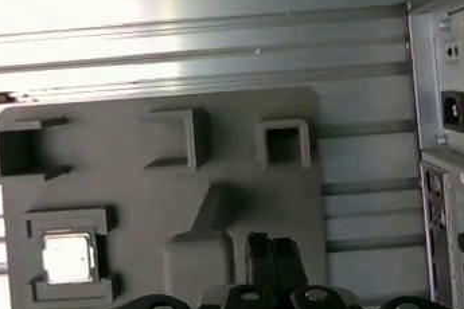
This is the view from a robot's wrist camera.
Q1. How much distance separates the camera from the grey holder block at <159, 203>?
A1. The camera is 14.3 inches from the grey holder block at <159, 203>.

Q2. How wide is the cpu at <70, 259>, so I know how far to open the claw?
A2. About 1.4 inches, judging by the image.

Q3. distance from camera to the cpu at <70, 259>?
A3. It's 13.8 inches away.

